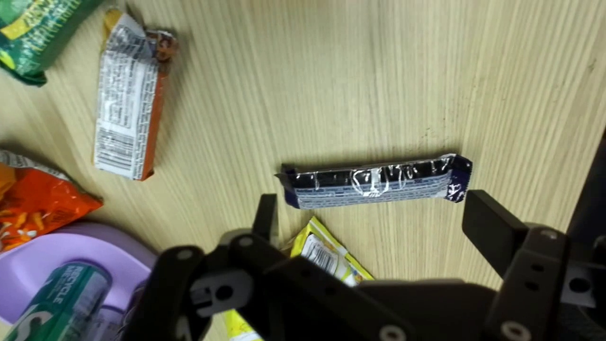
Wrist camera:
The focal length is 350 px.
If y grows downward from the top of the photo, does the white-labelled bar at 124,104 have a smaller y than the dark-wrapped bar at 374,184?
yes
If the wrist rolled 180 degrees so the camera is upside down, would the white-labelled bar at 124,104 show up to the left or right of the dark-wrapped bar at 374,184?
right
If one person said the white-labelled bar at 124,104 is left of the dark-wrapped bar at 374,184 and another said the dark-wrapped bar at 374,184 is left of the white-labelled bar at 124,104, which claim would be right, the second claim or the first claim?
the first claim
